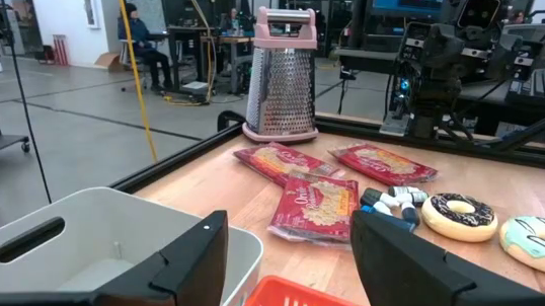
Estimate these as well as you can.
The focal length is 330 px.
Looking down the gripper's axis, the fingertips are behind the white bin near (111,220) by 18 cm.
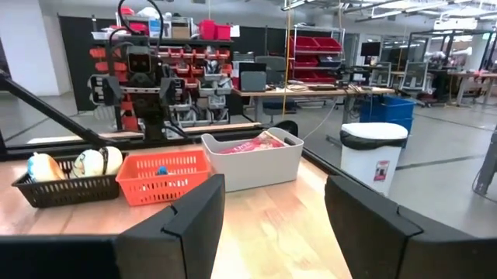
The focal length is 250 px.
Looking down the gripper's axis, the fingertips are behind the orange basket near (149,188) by 26 cm.
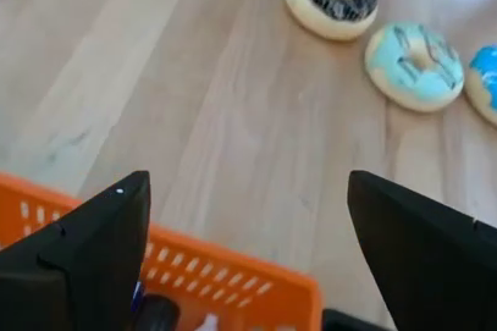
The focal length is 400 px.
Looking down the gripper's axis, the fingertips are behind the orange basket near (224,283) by 5 cm.
